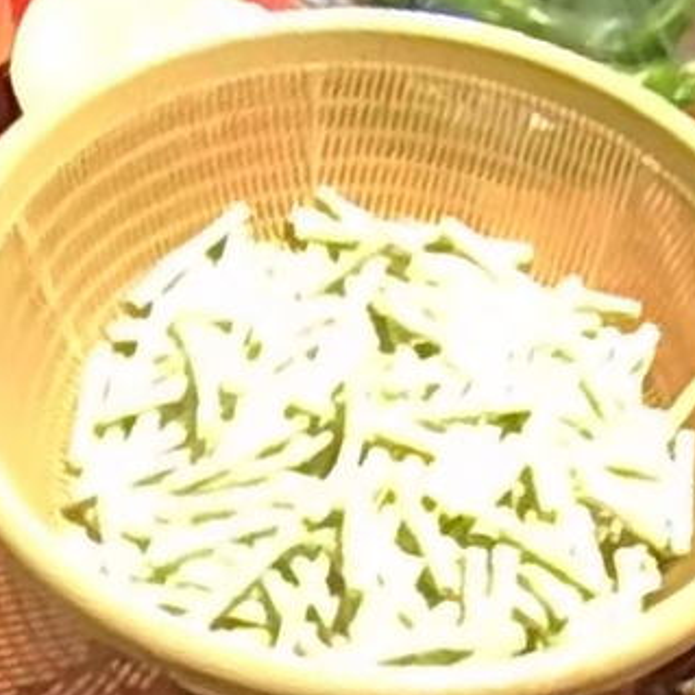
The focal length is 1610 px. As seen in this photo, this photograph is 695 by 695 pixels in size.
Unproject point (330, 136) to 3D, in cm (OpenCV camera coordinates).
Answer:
(-0.8, -9.3, 71.6)

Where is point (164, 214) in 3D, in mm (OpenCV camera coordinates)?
(-78, -57, 689)

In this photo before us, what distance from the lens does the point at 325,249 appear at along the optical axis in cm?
71.2

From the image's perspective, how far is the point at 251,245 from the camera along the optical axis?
70.9 cm

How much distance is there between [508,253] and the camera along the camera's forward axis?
2.348 feet

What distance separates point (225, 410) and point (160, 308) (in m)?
0.074

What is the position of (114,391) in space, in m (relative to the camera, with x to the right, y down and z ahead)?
(-0.095, 0.018, 0.659)

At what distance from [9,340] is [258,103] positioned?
148 millimetres

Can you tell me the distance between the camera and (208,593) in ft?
1.902

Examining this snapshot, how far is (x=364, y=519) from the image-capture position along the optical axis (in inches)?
22.71

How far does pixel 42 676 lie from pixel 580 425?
0.229 m

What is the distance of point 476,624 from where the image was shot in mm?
563

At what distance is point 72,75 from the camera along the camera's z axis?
0.675m

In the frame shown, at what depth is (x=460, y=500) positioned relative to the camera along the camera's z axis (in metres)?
0.591

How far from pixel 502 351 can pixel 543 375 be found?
0.069ft

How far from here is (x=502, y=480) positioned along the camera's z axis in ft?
1.954

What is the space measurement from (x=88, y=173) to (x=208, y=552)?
0.163 m
